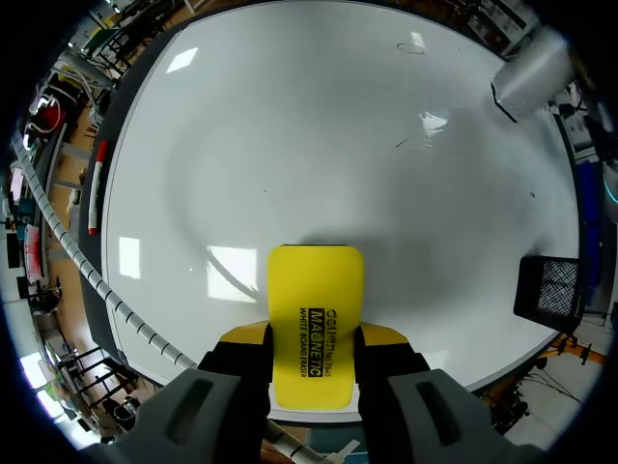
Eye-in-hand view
Seen from the camera, pixel [360, 240] lies further off than the eraser at [314, 324] by about 5.7 centimeters.
Looking at pixel [280, 325] and pixel [252, 185], the camera sits closer to pixel [280, 325].
Between pixel [345, 349] and pixel [212, 305], the one closer to the camera is pixel [345, 349].
Measured point to point, the eraser at [314, 324] and pixel [410, 87] are 22.7 centimeters apart.
Pixel [410, 87] lies at roughly 15.0 centimeters from the camera.
The camera is separated from pixel [407, 90] by 15.0 centimeters.
